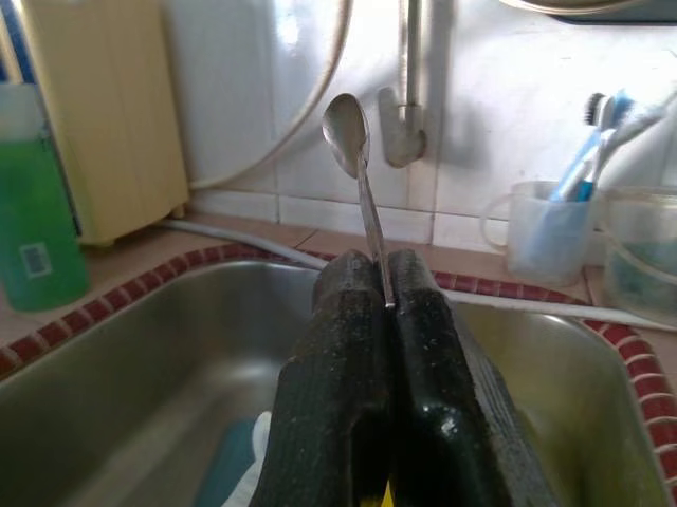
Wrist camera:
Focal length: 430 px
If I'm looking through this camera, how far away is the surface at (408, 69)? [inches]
around 15.0 in
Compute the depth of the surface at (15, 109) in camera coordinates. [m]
around 0.297 m
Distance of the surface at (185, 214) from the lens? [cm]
around 54.7 cm
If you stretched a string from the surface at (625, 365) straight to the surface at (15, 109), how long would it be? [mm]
around 454 mm
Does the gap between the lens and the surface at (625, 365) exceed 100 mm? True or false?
true
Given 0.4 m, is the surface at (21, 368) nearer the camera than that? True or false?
true
